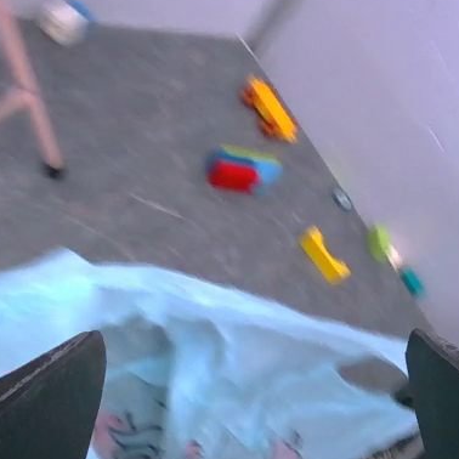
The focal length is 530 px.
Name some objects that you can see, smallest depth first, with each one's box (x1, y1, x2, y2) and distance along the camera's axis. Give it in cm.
- red and blue toy: [208, 146, 282, 194]; 71.2 cm
- red toy: [208, 159, 259, 193]; 72.1 cm
- blue and green toy: [206, 146, 282, 194]; 74.9 cm
- yellow toy block: [300, 227, 350, 284]; 75.5 cm
- yellow toy truck: [240, 76, 298, 143]; 84.0 cm

